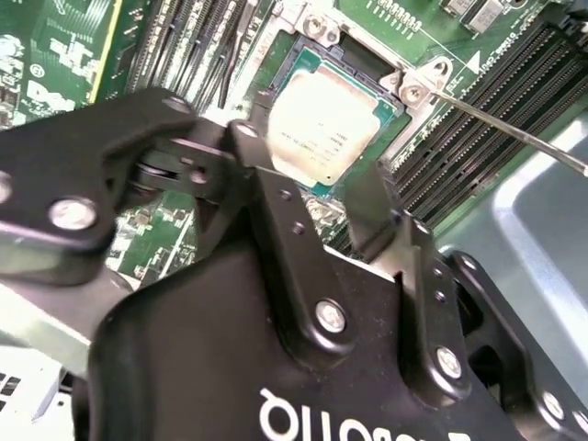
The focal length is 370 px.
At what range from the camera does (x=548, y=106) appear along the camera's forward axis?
0.484 ft

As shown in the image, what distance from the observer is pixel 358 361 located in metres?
0.071

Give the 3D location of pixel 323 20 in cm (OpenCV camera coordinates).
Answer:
(1.1, -7.1, 13.0)

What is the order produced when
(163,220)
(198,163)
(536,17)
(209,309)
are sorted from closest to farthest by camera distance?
1. (209,309)
2. (198,163)
3. (536,17)
4. (163,220)

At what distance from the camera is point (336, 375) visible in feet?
0.218

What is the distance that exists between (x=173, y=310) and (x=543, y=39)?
15.6cm

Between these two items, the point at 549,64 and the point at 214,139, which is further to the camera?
the point at 549,64

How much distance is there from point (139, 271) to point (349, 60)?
168mm

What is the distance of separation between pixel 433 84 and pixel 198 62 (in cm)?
9.3

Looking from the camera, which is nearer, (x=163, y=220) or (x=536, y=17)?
(x=536, y=17)

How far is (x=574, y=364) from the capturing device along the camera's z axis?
116mm

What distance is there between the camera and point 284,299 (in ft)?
0.228

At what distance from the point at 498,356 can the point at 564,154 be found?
0.184 ft

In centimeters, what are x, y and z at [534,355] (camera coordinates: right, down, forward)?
(6.6, 3.7, 9.8)

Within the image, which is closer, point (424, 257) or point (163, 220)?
point (424, 257)

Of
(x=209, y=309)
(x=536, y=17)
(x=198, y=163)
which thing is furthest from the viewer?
(x=536, y=17)

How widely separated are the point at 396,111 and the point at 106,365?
0.447ft

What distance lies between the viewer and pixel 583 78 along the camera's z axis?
0.139 meters

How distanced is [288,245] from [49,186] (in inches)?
1.80

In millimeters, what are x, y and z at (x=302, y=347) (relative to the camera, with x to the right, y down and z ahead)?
(2, 22, 64)

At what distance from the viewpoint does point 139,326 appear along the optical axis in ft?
0.183

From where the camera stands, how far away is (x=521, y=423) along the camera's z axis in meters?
0.085

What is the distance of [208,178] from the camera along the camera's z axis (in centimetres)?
10.6
